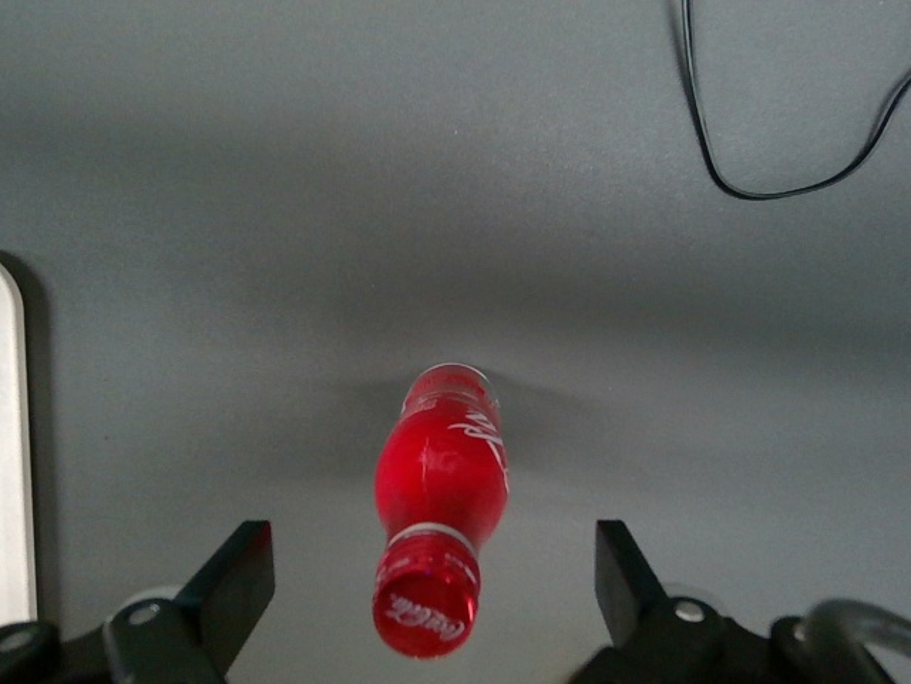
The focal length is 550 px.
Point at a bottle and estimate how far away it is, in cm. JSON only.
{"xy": [441, 469], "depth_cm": 18.2}
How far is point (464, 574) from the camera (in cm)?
14.0
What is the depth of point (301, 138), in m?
0.298
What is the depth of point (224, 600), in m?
0.112
